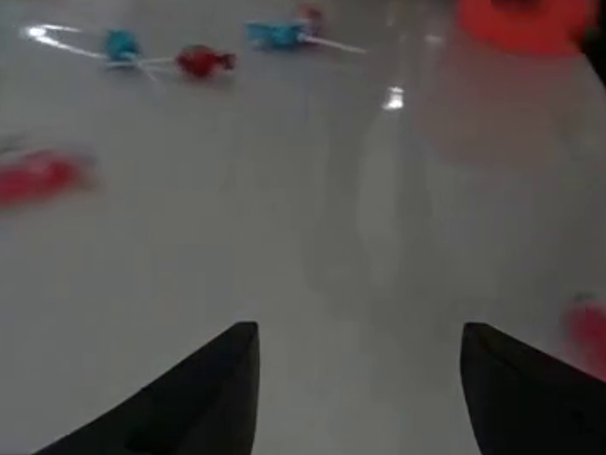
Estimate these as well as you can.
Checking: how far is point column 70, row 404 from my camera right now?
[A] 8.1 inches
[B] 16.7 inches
[A]
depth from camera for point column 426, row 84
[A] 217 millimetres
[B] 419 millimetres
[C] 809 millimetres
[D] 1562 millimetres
[B]
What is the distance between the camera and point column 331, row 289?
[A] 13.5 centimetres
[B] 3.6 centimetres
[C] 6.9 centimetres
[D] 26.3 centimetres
[D]
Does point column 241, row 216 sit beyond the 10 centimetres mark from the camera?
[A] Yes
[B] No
[A]
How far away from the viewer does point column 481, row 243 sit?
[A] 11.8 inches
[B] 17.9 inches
[A]
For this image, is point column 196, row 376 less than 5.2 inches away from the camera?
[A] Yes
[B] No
[A]
